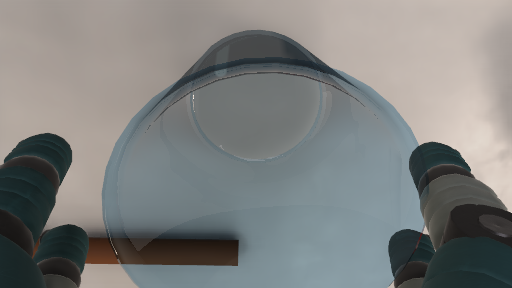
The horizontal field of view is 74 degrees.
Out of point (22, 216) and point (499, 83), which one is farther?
point (499, 83)

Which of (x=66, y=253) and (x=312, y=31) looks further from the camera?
(x=312, y=31)

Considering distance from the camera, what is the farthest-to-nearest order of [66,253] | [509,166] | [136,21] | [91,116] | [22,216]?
[509,166]
[91,116]
[136,21]
[66,253]
[22,216]

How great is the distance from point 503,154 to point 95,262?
29.0cm

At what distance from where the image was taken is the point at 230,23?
0.195m

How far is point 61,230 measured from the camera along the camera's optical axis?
0.408ft

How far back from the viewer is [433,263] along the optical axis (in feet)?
0.219

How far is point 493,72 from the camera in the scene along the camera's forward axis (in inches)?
8.24

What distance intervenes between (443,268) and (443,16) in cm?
18.1

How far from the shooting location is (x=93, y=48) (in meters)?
0.199

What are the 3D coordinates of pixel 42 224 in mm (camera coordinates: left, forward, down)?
(52, 82, 20)

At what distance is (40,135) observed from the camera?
11.0 cm

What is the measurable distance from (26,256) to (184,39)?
15.8 centimetres

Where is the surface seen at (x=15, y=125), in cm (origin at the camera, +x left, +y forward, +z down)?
(15.3, 21.6, -1.2)

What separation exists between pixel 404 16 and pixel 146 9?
0.484 ft

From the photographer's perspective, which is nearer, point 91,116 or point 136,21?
point 136,21

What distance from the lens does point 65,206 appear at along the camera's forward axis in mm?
239

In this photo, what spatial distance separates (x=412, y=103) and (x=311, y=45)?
0.248 ft

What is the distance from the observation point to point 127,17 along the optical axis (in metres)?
0.193

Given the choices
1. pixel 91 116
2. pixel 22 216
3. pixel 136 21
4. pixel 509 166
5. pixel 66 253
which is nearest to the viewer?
pixel 22 216

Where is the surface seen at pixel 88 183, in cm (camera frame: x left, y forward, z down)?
(11.5, 23.2, 2.7)

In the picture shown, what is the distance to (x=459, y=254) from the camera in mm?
63

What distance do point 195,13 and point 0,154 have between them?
159 millimetres
